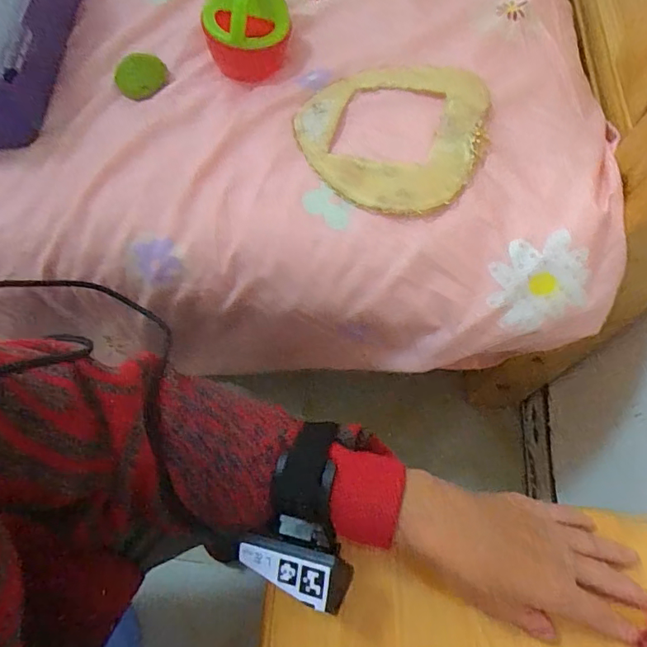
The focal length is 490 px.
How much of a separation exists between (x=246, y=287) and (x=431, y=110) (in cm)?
22.2

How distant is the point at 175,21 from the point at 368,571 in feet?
1.649

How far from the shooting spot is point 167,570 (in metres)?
0.723

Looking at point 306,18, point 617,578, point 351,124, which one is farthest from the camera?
point 306,18

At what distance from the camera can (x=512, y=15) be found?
0.481 m

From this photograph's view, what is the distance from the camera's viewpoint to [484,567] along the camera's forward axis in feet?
0.892

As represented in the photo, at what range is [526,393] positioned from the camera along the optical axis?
76.0 centimetres

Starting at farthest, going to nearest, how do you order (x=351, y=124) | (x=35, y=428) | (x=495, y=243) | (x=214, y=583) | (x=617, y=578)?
(x=214, y=583)
(x=351, y=124)
(x=495, y=243)
(x=617, y=578)
(x=35, y=428)

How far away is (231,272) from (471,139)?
0.227 m

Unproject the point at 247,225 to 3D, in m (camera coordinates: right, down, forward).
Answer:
(-0.063, -0.081, 0.408)

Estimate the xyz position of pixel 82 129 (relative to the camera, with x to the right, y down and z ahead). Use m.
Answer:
(-0.209, -0.168, 0.425)

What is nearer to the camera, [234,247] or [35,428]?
[35,428]

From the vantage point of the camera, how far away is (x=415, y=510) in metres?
0.276

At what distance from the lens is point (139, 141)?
1.462ft

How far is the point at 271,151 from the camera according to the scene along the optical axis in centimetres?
43.0

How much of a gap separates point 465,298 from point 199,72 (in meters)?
0.330

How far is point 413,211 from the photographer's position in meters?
0.392

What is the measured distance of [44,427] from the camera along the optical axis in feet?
0.875

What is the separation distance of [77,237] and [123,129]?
0.360 feet

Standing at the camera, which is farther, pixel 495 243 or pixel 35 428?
pixel 495 243

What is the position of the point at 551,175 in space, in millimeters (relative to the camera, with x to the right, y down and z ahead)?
(182, -118, 391)

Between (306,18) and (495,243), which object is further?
(306,18)

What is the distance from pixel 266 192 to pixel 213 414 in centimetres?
19.7
